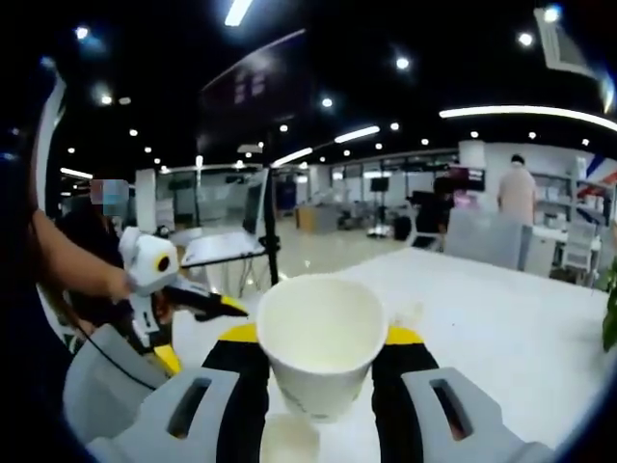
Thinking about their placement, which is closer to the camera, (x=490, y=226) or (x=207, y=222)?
(x=490, y=226)

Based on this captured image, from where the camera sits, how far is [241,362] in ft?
0.218

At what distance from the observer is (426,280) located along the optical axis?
679mm

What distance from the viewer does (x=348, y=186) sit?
590.2 cm

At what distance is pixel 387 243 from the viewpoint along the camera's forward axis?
14.723 feet

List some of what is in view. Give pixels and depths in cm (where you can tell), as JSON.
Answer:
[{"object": "table", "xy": [501, 328]}, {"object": "tripod pole", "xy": [271, 236], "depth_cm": 77.1}]

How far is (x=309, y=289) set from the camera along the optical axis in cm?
10.0

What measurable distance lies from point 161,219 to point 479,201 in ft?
25.820

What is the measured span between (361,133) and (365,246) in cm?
253.7

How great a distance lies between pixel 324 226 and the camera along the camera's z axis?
564.6 cm

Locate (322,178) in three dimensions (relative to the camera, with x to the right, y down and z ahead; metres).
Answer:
(0.130, -1.655, 5.956)

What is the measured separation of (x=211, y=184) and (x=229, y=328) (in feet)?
21.524

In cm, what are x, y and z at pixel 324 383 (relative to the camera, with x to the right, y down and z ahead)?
(0.3, 6.1, 6.8)

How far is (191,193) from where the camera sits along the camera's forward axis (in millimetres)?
5570

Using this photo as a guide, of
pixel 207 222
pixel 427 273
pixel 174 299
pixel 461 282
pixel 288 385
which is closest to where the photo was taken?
pixel 288 385

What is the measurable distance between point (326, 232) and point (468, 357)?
17.694 feet

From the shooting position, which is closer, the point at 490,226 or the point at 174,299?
the point at 174,299

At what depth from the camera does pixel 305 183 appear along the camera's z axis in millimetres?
5965
